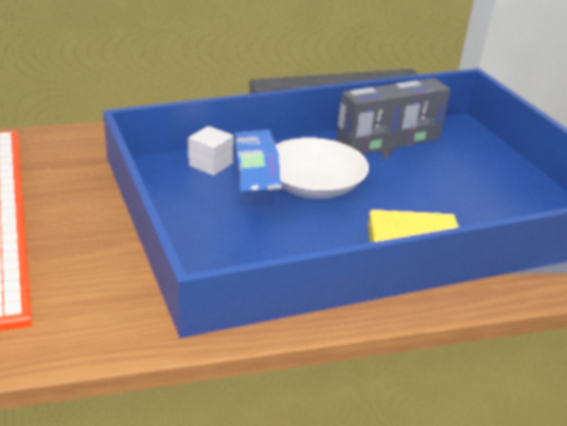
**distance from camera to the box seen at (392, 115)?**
Somewhere near 112.2 centimeters.

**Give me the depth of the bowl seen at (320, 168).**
About 108.8 centimeters.

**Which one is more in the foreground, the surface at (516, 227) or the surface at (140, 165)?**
The surface at (516, 227) is the nearer one.

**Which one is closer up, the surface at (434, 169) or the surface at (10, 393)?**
That would be the surface at (10, 393).

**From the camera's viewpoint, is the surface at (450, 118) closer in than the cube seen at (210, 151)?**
no

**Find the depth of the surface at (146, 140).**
Maybe 108.9 centimeters.

